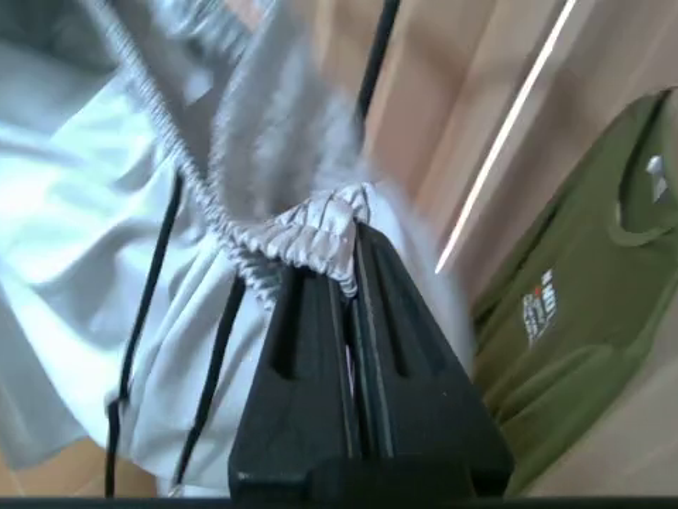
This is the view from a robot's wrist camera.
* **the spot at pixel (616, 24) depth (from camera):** 57 cm
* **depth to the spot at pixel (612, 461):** 87 cm
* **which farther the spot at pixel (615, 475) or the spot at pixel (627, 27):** the spot at pixel (615, 475)
